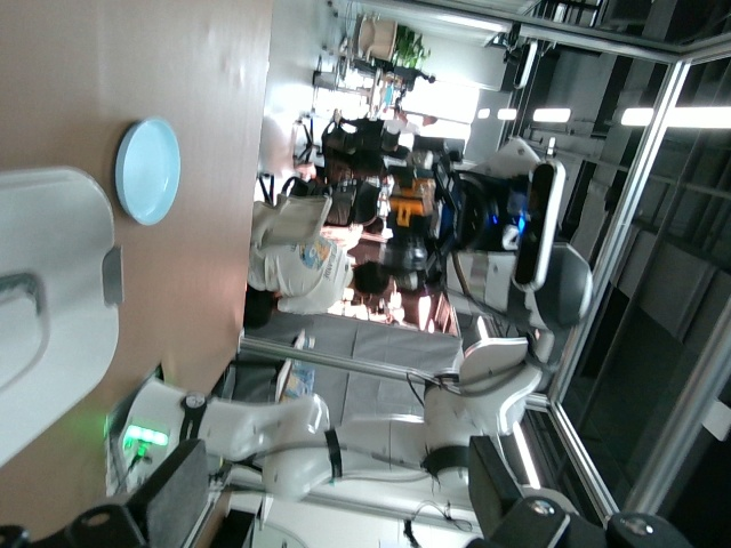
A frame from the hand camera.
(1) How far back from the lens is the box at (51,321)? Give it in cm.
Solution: Depth: 40.8 cm.
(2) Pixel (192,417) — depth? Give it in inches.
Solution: 35.5 in, roughly.
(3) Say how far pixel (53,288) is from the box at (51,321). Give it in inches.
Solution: Just about 1.3 in.
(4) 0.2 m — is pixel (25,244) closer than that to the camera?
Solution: No
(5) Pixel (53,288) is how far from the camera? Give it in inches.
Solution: Estimated at 15.8 in.
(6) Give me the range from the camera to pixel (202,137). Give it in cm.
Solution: 97.6 cm, roughly.
